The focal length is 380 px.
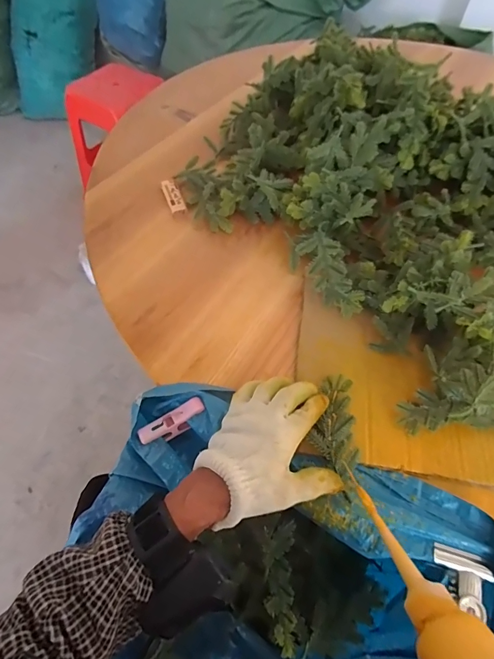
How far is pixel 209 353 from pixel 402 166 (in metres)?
0.386

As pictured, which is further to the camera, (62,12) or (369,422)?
(62,12)

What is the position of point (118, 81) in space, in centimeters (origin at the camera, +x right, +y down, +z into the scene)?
(-47.5, -91.8, 141.3)

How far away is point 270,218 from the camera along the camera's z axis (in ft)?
1.843

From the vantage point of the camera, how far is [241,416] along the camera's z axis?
35.6 cm

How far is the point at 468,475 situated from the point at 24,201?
6.002 ft

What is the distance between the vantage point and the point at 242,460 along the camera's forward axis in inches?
12.66

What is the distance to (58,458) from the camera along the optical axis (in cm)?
107.7

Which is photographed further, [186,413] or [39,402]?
[39,402]

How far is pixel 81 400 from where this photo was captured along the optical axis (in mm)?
1169

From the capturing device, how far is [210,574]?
0.917ft

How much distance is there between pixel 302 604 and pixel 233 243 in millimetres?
445

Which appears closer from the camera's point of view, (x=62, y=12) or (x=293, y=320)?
(x=293, y=320)

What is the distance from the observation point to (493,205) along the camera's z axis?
0.526 metres

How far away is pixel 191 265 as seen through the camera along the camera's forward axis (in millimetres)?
509

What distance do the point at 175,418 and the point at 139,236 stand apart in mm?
277

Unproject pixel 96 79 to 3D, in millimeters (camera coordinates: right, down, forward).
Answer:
(-562, -935, 1427)

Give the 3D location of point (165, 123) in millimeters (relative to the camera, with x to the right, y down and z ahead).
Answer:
(-156, -395, 731)

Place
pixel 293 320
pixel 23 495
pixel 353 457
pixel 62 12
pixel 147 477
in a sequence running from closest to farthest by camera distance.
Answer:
1. pixel 353 457
2. pixel 147 477
3. pixel 293 320
4. pixel 23 495
5. pixel 62 12

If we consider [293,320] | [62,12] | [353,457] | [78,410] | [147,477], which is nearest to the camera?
[353,457]

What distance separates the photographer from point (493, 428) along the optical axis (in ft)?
1.266

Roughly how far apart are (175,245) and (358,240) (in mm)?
254

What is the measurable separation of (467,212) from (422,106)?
0.518 feet
